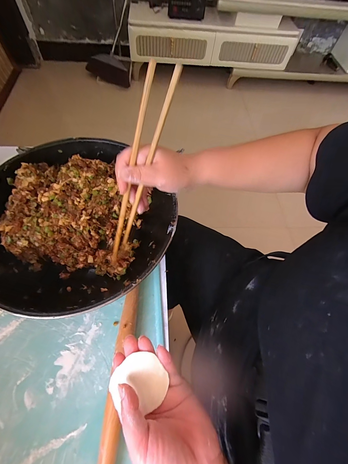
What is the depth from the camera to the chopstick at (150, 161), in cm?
27.2
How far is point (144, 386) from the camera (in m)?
0.216
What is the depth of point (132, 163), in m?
0.276
